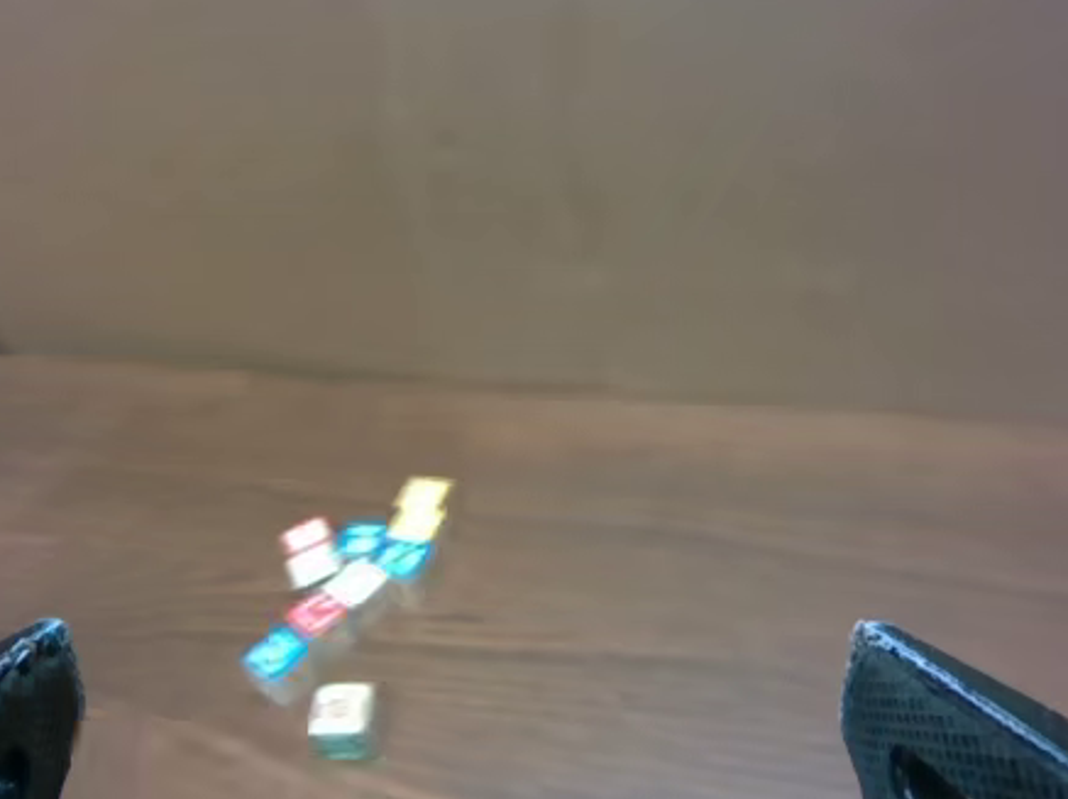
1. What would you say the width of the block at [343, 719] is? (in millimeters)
Approx. 38 mm
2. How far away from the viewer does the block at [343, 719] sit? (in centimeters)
Approx. 44.8 cm
